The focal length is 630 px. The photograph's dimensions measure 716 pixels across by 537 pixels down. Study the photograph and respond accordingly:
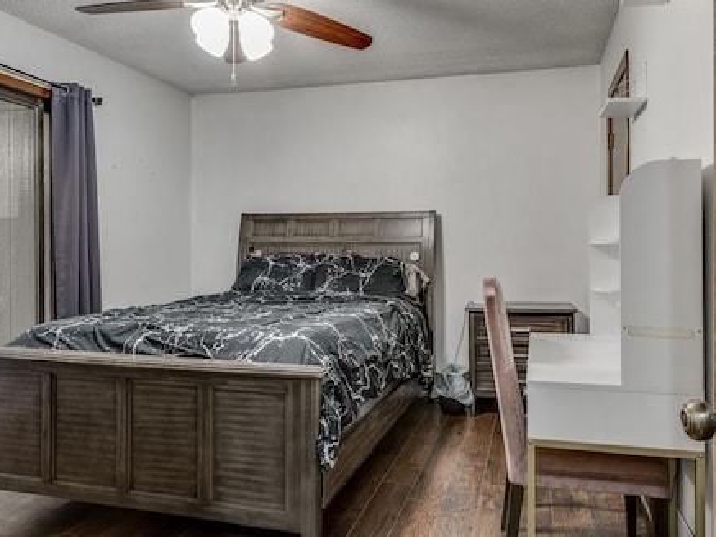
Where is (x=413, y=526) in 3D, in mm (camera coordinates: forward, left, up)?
(2490, -222, -1033)

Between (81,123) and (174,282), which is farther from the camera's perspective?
(174,282)

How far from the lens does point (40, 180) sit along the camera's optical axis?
3850mm

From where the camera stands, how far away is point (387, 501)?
274 centimetres

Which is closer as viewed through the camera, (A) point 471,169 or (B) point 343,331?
(B) point 343,331

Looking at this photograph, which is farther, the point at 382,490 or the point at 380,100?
the point at 380,100

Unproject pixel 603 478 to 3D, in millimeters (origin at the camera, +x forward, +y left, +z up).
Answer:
(1804, -706, -606)

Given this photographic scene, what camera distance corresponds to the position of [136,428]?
2.34 m

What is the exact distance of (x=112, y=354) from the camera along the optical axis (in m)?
2.43

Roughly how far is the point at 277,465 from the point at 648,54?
2.30 meters

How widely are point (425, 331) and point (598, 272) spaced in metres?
1.67

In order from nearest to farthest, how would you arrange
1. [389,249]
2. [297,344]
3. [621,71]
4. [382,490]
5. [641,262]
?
[641,262], [297,344], [382,490], [621,71], [389,249]

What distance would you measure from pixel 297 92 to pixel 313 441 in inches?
145

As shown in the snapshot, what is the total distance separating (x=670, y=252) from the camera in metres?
1.75

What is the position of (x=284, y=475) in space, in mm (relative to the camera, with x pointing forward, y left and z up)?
(2152, 256, -718)

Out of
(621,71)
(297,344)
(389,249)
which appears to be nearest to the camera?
(297,344)

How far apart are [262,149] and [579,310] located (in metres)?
2.81

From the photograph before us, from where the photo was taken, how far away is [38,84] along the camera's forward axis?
149 inches

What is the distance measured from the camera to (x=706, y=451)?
1738 mm

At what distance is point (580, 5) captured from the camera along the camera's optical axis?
11.6ft

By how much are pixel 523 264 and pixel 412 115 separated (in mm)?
1438

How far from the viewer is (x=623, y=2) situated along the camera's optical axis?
1.99 metres

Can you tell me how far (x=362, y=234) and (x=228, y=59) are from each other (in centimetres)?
210
